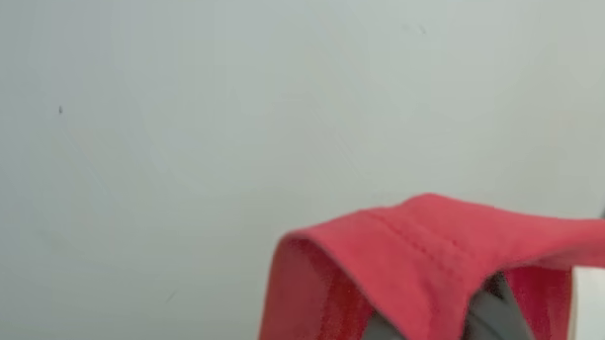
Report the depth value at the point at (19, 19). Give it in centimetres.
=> 54 centimetres
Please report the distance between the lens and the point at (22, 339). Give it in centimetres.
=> 70 centimetres
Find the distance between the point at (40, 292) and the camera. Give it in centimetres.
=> 68 centimetres
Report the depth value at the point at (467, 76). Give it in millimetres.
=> 810 millimetres
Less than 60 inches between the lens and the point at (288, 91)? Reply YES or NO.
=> YES
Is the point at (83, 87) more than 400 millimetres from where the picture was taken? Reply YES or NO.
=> YES
